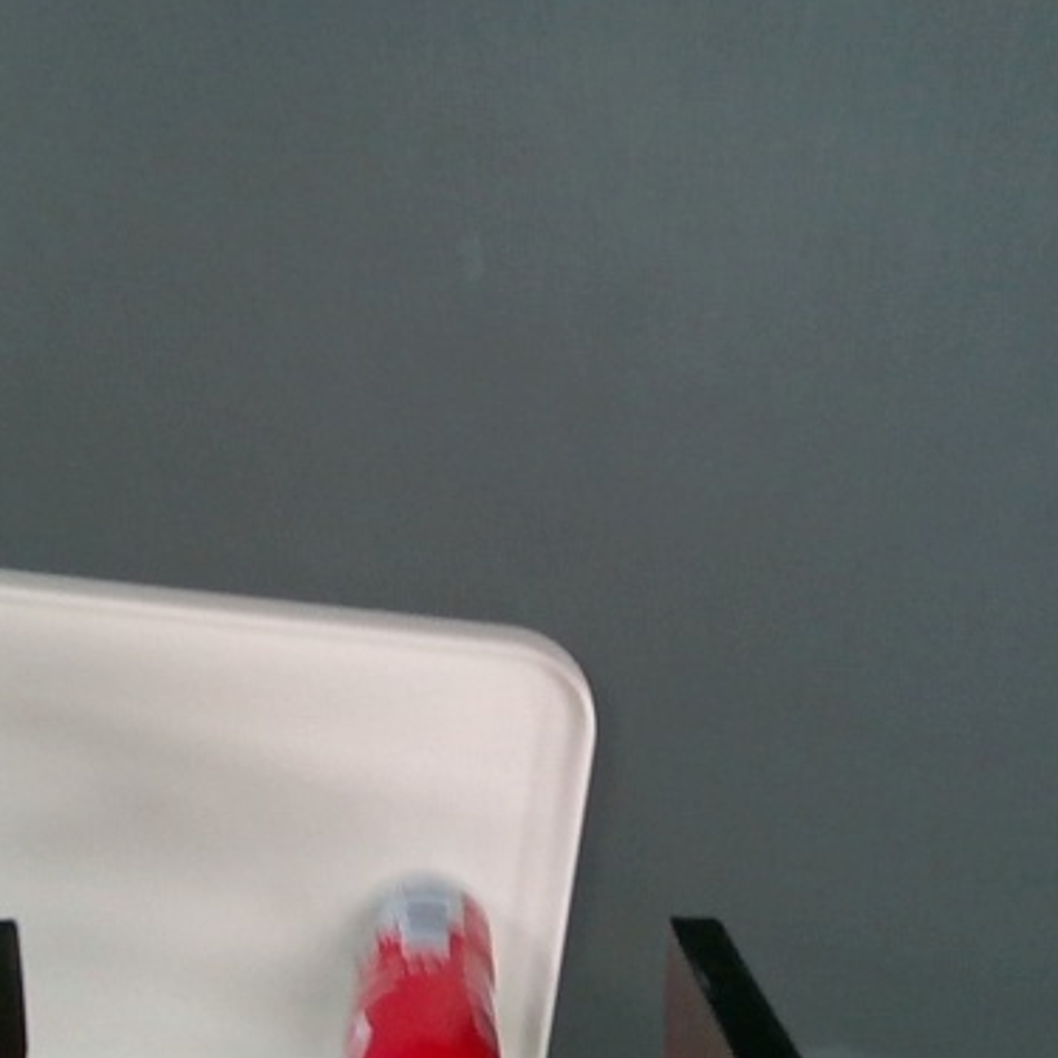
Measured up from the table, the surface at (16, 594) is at 0.00 meters.
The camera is 0.40 meters above the table.
